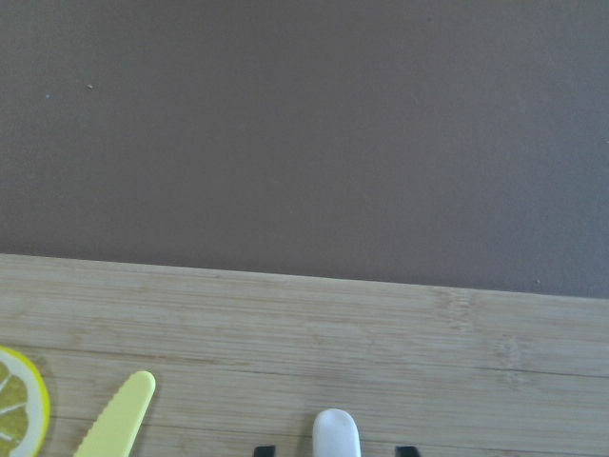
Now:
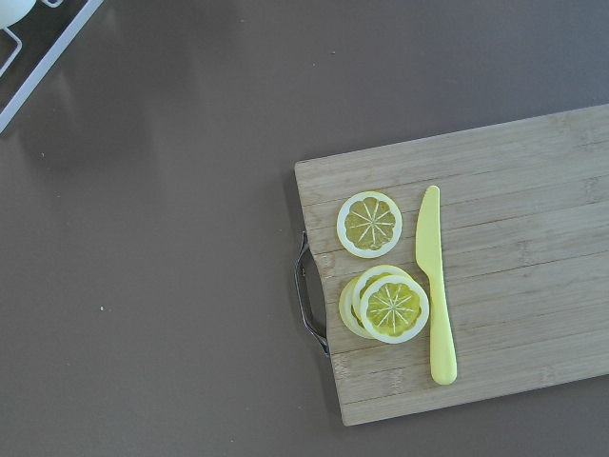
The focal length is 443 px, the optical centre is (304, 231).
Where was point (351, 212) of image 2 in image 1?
out of view
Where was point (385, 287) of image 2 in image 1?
out of view
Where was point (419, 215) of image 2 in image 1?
[88, 434]
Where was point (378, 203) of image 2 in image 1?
[8, 379]
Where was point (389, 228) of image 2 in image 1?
[4, 446]
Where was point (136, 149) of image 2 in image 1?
out of view
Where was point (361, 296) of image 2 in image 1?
out of view
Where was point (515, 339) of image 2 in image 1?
out of view
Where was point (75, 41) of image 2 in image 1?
out of view
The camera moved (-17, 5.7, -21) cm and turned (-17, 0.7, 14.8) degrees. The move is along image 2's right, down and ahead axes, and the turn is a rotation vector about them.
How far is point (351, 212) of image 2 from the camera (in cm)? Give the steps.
In image 1: out of view, so can't triangulate
Depth ≈ 39.0 cm
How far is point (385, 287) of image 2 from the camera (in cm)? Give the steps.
In image 1: out of view, so can't triangulate
Depth ≈ 37.6 cm
